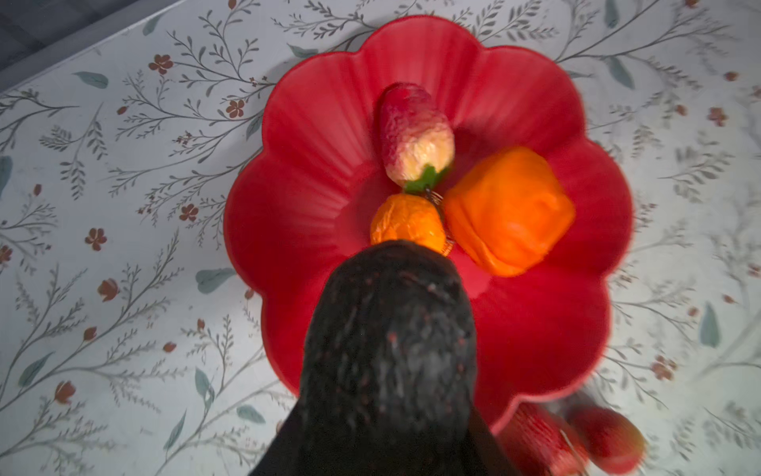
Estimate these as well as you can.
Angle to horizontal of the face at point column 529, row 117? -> 47 degrees
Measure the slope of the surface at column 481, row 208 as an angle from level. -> 37 degrees
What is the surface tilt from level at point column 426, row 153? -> 28 degrees
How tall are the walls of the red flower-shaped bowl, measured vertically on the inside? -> 4.9 centimeters
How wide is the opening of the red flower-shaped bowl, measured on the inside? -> 23.4 centimeters
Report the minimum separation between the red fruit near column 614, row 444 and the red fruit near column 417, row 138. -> 18.0 centimeters
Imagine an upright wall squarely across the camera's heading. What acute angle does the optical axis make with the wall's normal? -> 83 degrees
